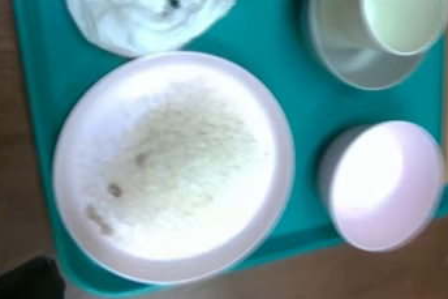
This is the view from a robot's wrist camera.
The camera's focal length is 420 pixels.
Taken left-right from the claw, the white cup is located 86 mm to the right.
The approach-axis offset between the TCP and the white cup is 235 mm.
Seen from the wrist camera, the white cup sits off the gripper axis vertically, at 22 mm up.
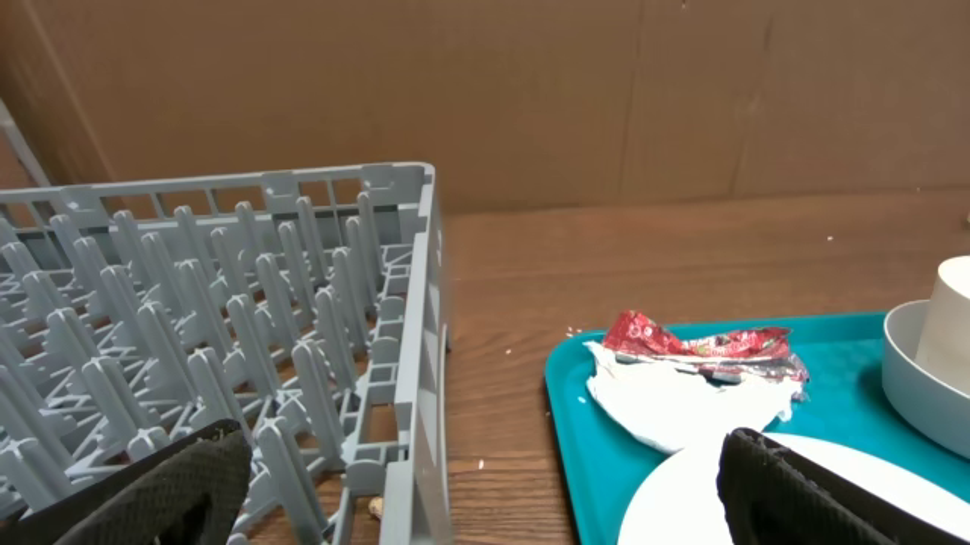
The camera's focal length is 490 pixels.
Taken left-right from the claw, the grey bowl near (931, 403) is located 249 mm to the right.
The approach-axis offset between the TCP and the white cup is 157 mm.
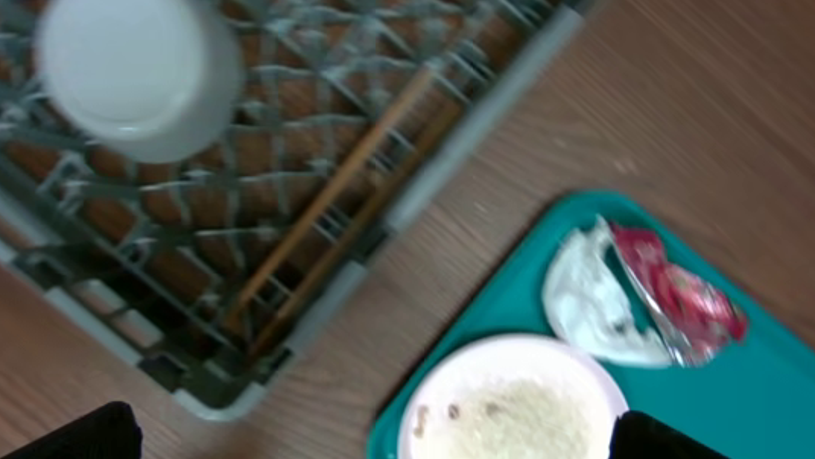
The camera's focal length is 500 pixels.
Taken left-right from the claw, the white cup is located 136 mm to the left.
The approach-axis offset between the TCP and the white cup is 230 mm.
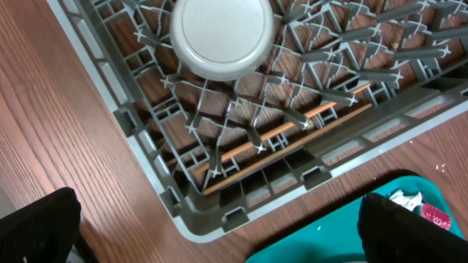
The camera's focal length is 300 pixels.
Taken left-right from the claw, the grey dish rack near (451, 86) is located 265 mm to the right.
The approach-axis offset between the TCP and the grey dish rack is 237 mm.
